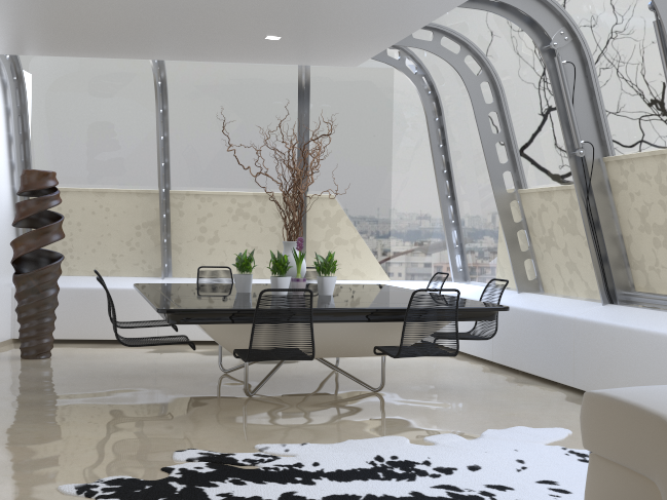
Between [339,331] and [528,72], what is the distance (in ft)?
10.2

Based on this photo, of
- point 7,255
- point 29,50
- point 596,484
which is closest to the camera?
point 596,484

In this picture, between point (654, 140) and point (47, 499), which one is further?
point (654, 140)

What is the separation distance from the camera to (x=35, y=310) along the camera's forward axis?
29.2 ft

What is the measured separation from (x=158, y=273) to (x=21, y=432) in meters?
5.03

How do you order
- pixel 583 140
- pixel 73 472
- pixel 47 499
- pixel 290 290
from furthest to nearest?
pixel 583 140 > pixel 290 290 > pixel 73 472 > pixel 47 499

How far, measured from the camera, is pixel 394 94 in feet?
33.3

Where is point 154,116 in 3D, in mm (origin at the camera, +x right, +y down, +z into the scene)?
(-1967, -1477, 10224)

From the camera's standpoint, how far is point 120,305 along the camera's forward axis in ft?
33.5

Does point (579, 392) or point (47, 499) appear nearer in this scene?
point (47, 499)

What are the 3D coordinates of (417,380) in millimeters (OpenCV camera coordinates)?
(737, 1139, 7924)

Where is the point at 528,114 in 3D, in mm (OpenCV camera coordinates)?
(1801, -1252, 8301)

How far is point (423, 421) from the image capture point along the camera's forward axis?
615 centimetres

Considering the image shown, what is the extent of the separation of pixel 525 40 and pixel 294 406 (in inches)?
146

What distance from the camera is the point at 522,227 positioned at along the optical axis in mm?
8821

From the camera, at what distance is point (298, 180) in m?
7.59

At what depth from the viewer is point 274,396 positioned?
7052 millimetres

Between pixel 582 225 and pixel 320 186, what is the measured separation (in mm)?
3573

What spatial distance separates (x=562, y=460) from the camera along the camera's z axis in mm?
5042

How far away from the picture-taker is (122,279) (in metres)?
10.4

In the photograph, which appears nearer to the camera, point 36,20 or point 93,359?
point 36,20

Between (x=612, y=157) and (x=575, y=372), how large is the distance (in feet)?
5.74

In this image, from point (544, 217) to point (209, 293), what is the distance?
318 centimetres
